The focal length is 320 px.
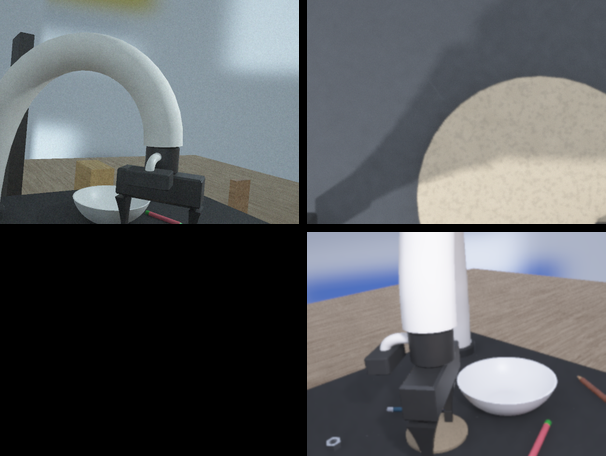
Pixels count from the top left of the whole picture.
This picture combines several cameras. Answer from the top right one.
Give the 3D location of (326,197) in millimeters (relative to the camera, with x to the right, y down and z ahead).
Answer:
(-54, 35, 135)

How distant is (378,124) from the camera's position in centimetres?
13.1

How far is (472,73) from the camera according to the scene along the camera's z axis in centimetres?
12.8

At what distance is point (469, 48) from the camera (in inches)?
4.98

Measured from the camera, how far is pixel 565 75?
0.127m

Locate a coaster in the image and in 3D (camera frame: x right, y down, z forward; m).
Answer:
[536, 184], at (0.031, 0.028, 0.129)

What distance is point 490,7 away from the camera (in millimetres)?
124

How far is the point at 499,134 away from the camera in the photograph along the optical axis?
0.416 ft

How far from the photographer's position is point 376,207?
5.33 inches

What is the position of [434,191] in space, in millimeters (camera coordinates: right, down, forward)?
(-9, 32, 130)

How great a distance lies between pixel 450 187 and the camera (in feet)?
0.426
